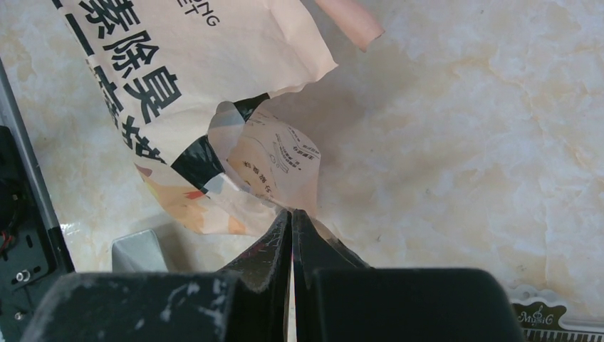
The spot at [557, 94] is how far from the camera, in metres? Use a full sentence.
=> The spot at [557, 94] appears at a camera distance of 0.263 metres.
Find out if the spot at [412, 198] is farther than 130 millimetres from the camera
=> Yes
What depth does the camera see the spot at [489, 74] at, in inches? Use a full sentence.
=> Relative to the camera, the spot at [489, 74] sits at a depth of 10.8 inches.
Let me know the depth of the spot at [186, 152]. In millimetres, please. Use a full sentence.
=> From the viewpoint of this photo, the spot at [186, 152] is 139 millimetres away.
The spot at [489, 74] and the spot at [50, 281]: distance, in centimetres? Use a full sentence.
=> In the real scene, the spot at [489, 74] and the spot at [50, 281] are separated by 52.6 centimetres, point to point.
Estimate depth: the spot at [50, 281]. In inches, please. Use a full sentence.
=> The distance from the camera to the spot at [50, 281] is 14.3 inches.
